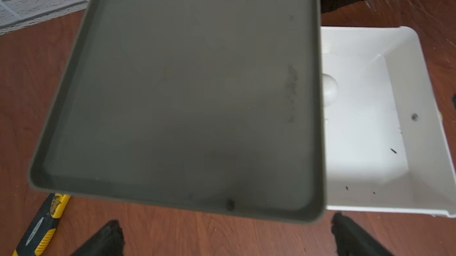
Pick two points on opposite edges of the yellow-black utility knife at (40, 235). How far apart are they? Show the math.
True size ~ 3.7 cm
Edge pixels: (27, 228), (49, 241)
Apparent size = sqrt((49 - 27)**2 + (241 - 228)**2) = 26 px
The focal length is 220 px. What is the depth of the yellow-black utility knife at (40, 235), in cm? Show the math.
Distance = focal length * true size / apparent size = 220 * 3.7 / 26 = 31.3 cm
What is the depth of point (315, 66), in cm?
15.0
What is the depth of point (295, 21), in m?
0.169
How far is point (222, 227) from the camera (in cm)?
32.5
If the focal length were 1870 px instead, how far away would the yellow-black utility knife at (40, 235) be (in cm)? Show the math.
Distance = focal length * true size / apparent size = 1870 * 3.7 / 26 = 266.1 cm
